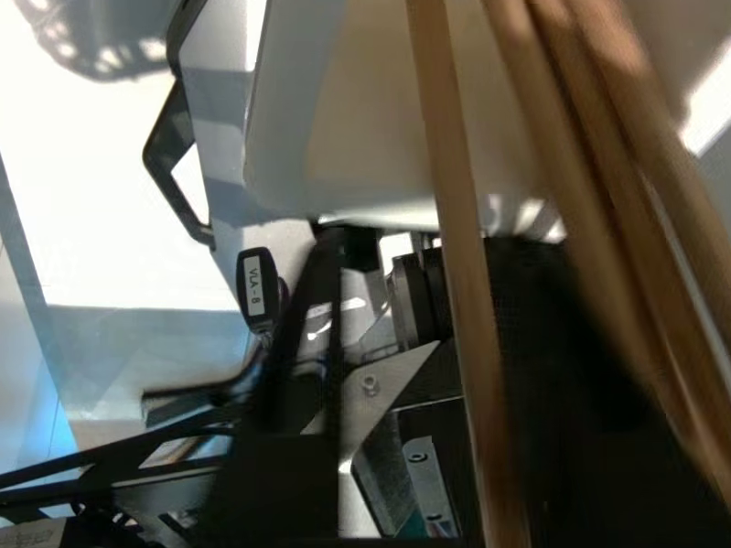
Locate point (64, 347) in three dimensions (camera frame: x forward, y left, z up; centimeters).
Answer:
(119.8, 60.7, -14.8)

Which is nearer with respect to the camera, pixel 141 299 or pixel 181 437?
pixel 181 437

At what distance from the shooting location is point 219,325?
4.058 feet

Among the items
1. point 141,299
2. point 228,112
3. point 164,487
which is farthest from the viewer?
point 141,299

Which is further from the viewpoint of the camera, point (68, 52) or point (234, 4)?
point (68, 52)

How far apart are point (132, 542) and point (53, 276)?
74.0 cm

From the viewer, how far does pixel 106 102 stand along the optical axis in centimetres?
75.4

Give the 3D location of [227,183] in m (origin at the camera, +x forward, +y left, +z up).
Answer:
(0.563, 0.131, 0.084)

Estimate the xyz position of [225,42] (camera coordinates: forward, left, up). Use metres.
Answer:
(0.444, 0.105, 0.171)

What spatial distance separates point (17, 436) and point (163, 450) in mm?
717

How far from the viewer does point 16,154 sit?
2.597 feet

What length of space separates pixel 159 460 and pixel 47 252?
0.73m

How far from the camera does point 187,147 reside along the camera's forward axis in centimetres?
55.4

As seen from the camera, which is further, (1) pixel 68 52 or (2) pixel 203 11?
(1) pixel 68 52

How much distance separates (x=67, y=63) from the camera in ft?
2.30

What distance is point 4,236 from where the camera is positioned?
81.6cm

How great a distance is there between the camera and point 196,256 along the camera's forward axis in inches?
40.81

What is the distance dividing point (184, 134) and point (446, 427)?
359mm

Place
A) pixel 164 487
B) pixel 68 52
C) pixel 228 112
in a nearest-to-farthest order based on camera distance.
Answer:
pixel 164 487, pixel 228 112, pixel 68 52

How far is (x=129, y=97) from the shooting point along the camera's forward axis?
0.75 m

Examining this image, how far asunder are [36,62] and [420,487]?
2.137ft

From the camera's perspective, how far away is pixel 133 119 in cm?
78.1

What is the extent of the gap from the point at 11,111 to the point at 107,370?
0.72 m
